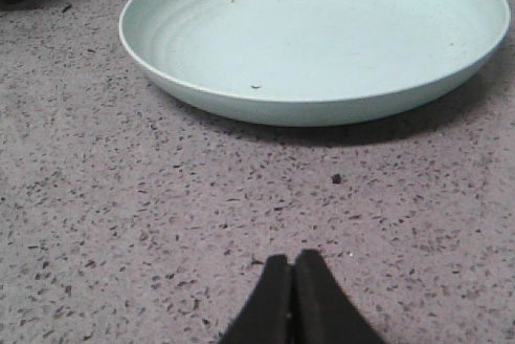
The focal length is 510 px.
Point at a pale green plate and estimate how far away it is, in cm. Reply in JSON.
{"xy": [315, 27], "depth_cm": 30.2}
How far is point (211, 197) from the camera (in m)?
0.197
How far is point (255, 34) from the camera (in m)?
0.299
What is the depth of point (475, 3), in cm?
28.5
